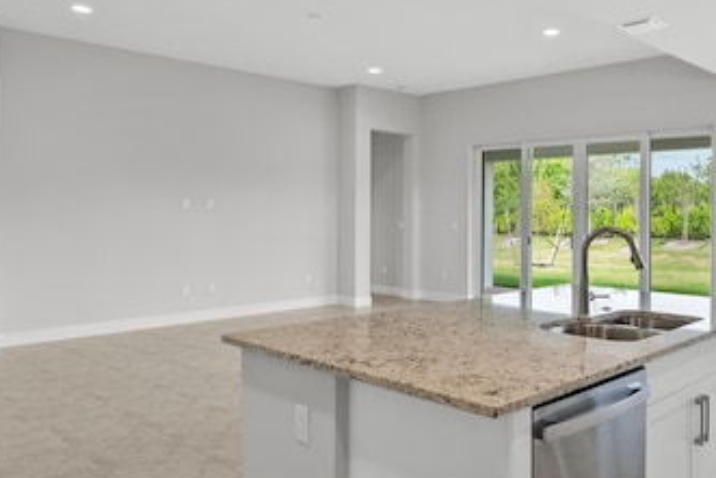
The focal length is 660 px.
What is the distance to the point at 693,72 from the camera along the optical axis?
20.9 ft

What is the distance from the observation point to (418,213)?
9449mm

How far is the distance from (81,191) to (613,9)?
5.31 m

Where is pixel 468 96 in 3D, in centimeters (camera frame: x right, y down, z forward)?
(152, -194, 873)

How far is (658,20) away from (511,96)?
4.00 m

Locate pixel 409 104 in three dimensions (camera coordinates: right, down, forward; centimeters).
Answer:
(77, -192, 931)

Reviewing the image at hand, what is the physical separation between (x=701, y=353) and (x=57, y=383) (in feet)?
15.0

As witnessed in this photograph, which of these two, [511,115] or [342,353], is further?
[511,115]

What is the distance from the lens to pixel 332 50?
22.2 ft

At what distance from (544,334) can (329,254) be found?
6.81 metres

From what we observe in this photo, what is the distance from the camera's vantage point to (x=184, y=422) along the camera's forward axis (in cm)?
420

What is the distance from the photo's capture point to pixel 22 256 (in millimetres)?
6645

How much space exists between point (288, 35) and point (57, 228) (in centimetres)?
289

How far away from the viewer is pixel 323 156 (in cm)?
881

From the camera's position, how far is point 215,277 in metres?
7.93

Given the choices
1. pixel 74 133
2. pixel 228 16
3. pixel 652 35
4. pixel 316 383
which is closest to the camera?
pixel 316 383

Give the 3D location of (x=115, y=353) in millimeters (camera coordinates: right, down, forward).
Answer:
(-2064, 987, 6207)

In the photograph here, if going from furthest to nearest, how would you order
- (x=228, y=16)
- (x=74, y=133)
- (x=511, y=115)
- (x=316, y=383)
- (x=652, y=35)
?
(x=511, y=115) → (x=74, y=133) → (x=228, y=16) → (x=652, y=35) → (x=316, y=383)

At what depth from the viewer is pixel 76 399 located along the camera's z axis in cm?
481

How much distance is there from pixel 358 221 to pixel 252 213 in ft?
4.51

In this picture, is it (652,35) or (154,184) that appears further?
(154,184)

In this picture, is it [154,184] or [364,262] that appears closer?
[154,184]

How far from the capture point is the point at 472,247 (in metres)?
8.71
